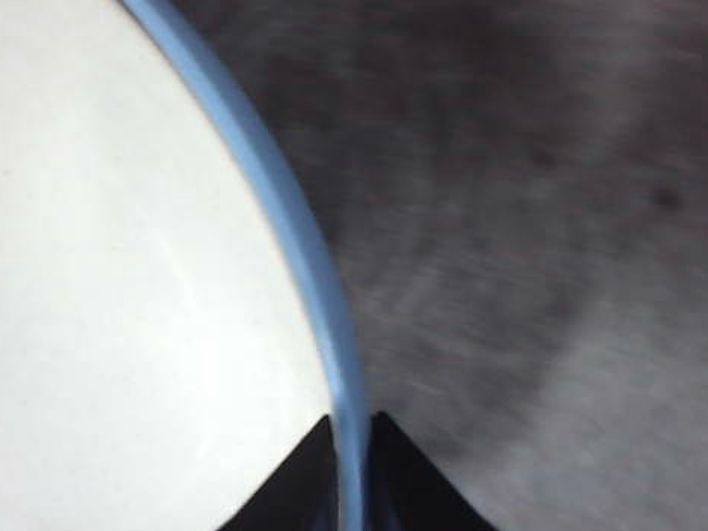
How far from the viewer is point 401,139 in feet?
0.51

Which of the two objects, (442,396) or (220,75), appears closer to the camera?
(220,75)

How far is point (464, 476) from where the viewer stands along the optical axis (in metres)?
0.17

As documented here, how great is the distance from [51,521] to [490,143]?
14.9 centimetres

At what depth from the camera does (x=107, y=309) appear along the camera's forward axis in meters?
0.15

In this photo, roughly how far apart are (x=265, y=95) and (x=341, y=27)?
26 millimetres

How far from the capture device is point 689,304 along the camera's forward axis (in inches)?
5.42

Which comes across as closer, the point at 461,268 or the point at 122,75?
the point at 122,75

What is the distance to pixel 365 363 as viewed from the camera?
6.91 inches

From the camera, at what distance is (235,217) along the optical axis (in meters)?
0.13

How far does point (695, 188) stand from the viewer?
131 millimetres

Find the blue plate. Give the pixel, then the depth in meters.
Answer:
(297,232), 0.098 meters

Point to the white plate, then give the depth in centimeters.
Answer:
(54, 292), 15.6 centimeters

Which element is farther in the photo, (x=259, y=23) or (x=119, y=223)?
(x=259, y=23)

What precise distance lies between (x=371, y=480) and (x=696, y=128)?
0.09m

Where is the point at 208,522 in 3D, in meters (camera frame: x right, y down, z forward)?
(-0.034, 0.060, 0.159)

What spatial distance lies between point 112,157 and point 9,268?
0.144 ft

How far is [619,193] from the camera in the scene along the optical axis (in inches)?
5.41

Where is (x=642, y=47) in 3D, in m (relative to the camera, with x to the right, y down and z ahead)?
(0.054, -0.041, 0.129)
